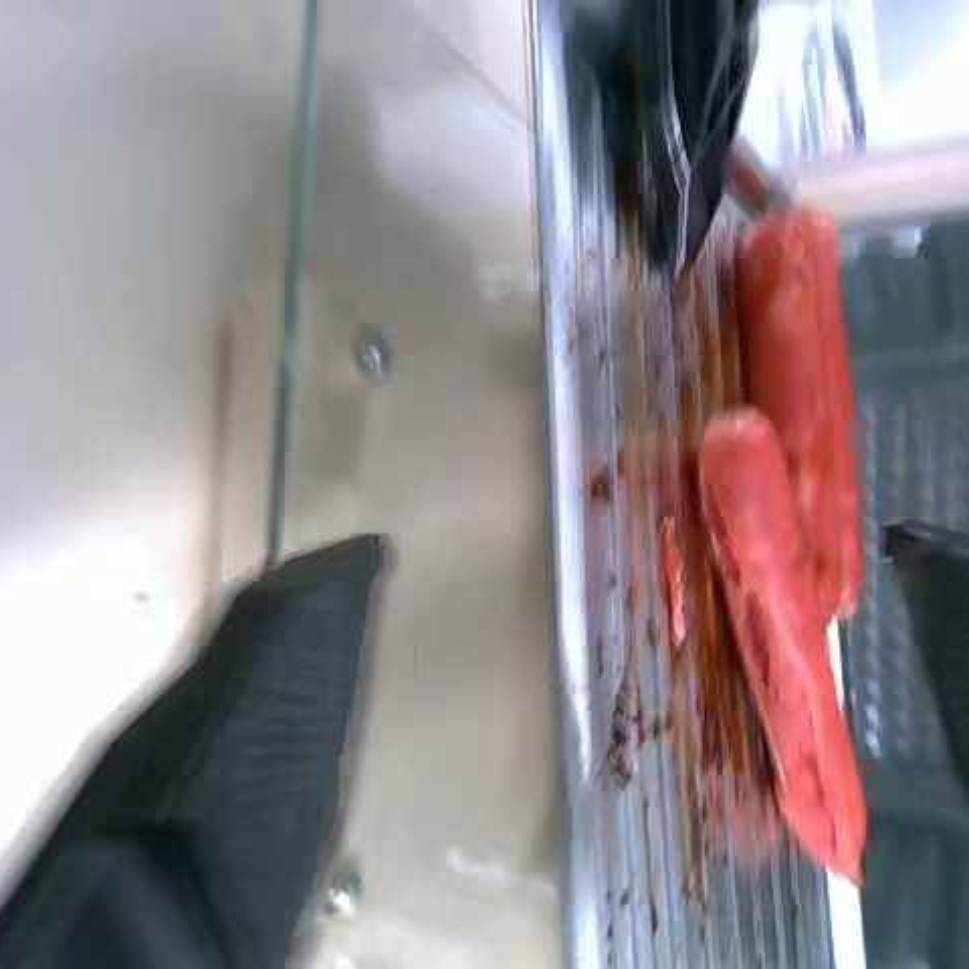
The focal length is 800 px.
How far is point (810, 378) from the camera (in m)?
0.186
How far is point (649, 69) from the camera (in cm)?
12.2
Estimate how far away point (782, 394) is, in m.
0.186
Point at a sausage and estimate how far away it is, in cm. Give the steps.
Location: (743, 483)
Edges: (742, 659), (822, 638)
Size in the image = sqrt((822 - 742)^2 + (659 - 638)^2) = 83 px
True size: about 1.7 cm
Distance from the camera = focal length * true size / size in the image = 800 * 1.7 / 83 = 16.4 cm
